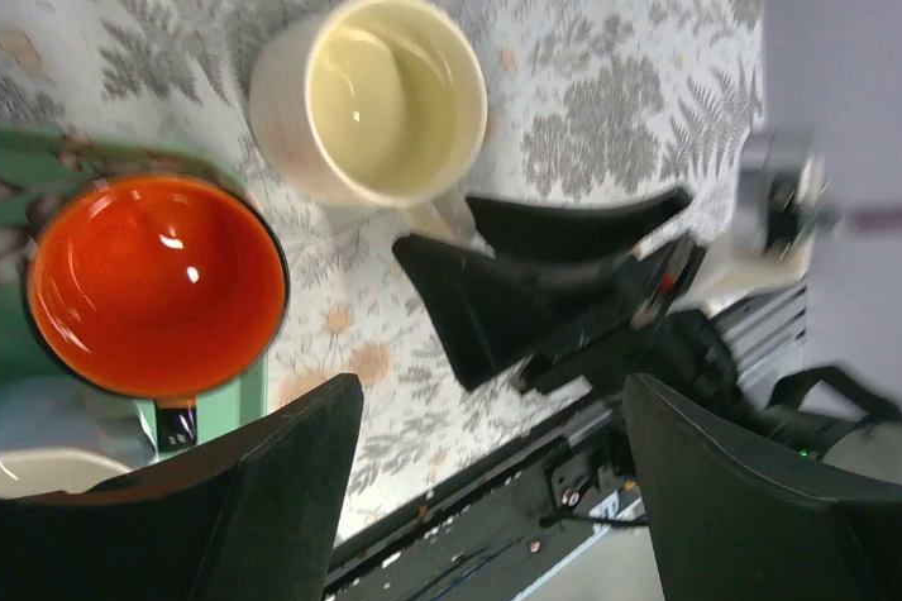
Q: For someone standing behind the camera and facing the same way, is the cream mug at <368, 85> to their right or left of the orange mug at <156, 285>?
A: right
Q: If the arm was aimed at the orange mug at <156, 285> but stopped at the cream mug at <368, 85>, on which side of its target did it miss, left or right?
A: right
